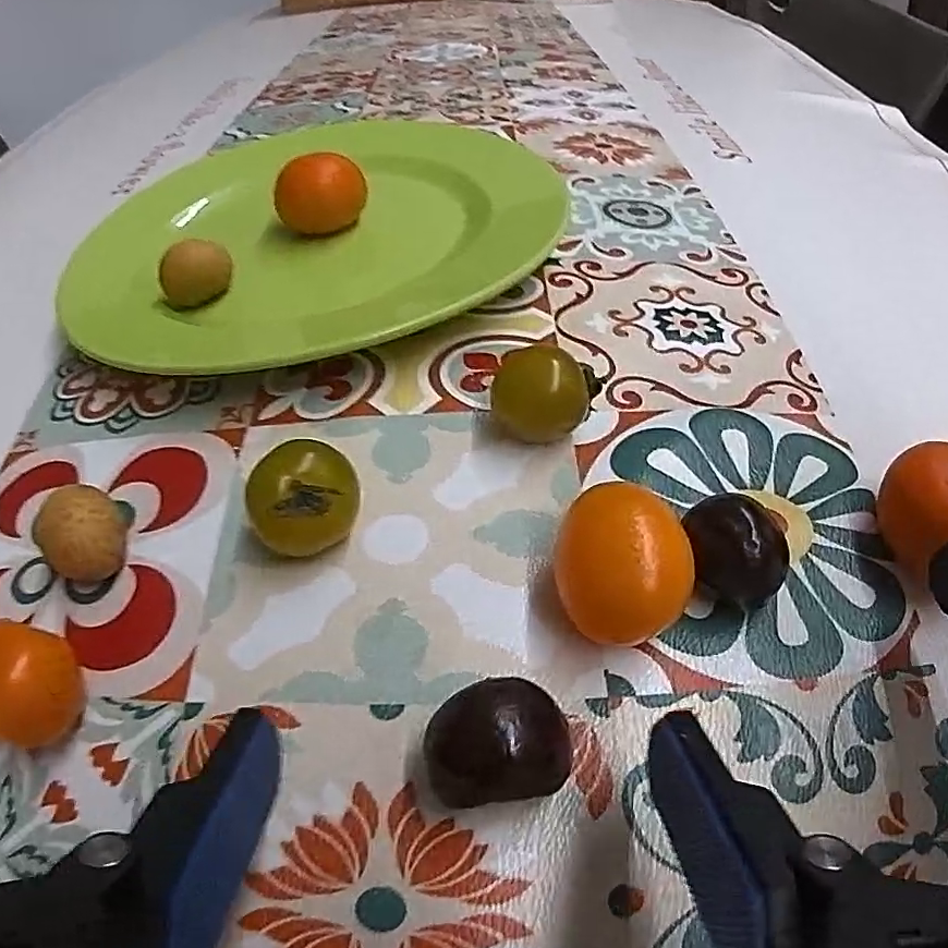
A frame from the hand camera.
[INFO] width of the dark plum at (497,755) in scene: 1.1 inches
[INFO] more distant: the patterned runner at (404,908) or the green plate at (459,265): the green plate
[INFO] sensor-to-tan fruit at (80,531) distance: 6.0 inches
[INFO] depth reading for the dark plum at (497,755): 4.7 inches
